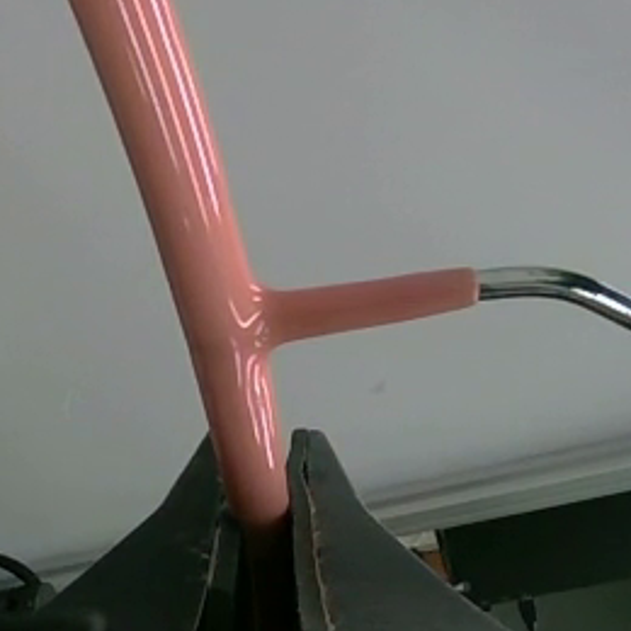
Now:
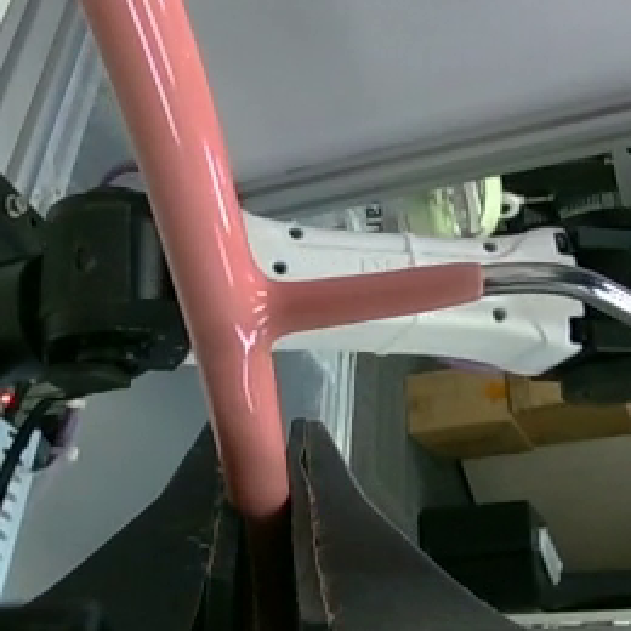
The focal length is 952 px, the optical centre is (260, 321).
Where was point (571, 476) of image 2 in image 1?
out of view
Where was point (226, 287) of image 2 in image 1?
moved
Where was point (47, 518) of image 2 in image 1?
out of view
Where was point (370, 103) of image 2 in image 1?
[44, 516]
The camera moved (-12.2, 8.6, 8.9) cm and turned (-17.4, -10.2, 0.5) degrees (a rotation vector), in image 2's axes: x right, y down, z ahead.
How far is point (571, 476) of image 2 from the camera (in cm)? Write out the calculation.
In image 1: out of view, so can't triangulate
Depth ≈ 403.9 cm
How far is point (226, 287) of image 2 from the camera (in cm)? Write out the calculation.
In image 1: it moved, so can't triangulate
Depth ≈ 8.8 cm
